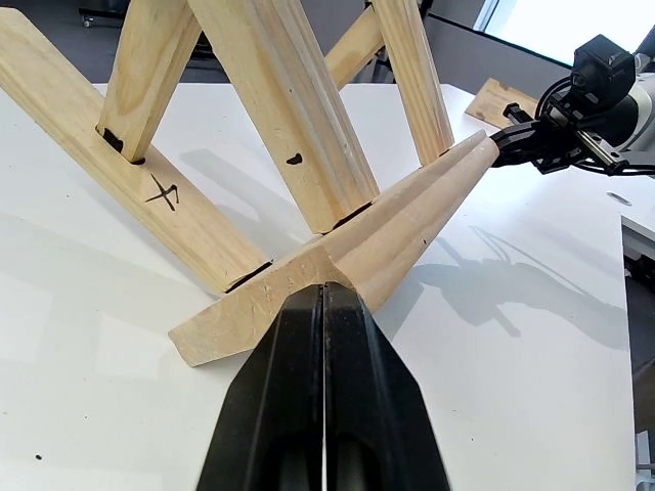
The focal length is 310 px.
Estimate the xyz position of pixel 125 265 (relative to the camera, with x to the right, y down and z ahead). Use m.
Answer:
(-0.148, -0.002, 0.228)

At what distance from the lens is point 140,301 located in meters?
0.210

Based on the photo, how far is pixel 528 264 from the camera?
383 millimetres

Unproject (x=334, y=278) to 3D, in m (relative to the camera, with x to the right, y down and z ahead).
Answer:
(0.002, 0.004, 0.104)

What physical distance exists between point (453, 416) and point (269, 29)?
228 millimetres

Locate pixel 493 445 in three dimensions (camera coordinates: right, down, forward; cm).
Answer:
(10.5, 11.2, 19.7)

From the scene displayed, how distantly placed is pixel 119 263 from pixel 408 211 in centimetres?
20.9

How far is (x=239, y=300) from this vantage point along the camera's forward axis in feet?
0.441

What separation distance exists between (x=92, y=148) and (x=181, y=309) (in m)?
0.111

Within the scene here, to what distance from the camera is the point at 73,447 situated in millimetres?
145

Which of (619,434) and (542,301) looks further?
(542,301)

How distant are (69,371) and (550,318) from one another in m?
0.393

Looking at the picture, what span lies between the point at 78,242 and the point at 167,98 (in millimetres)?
134

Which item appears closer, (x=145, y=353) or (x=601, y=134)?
(x=145, y=353)

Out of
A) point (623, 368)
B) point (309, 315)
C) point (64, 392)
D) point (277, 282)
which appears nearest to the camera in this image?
point (309, 315)

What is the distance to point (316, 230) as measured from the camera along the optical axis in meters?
0.141

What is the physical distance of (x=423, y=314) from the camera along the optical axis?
26.6 centimetres

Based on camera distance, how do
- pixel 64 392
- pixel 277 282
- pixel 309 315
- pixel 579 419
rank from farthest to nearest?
pixel 579 419, pixel 64 392, pixel 277 282, pixel 309 315

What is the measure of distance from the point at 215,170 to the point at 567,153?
13.52 inches

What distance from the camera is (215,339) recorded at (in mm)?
153

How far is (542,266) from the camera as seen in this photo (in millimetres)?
389

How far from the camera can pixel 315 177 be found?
0.131 m

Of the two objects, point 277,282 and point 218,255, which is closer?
point 277,282
